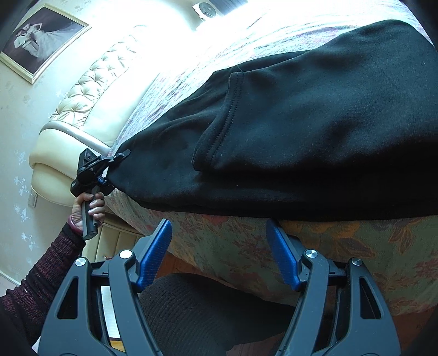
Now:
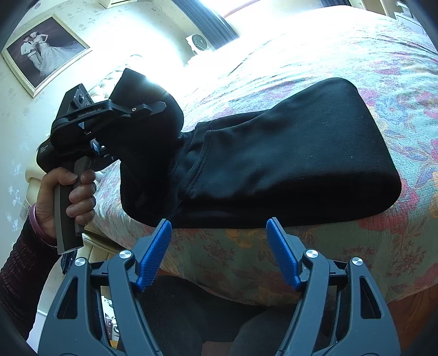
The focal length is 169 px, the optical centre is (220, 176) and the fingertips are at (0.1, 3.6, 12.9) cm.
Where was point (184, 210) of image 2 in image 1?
[207, 185]
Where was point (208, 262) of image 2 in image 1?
[238, 260]
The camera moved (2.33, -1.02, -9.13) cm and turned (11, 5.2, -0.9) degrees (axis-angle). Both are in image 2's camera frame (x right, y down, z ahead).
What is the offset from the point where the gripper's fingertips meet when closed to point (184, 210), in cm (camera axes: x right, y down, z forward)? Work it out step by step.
In image 1: (207, 185)
Lens distortion: small
With the camera's turn undone = (207, 185) rotated by (-11, -5.2, 0.9) degrees = (190, 218)
Disparity in y = 218 - 210 = 8 px, too small to triangulate
Depth by eye ≈ 24.3 cm
Right of the camera ≈ -5.3 cm
Down from the camera ≈ 5.0 cm
From the fingertips = (right, down, depth) - fingertips = (-5.3, 5.0, 24.3) - (0.1, 3.6, 12.9) = (-5.4, 1.4, 11.4) cm
Would closing now pinch that exact spot? no
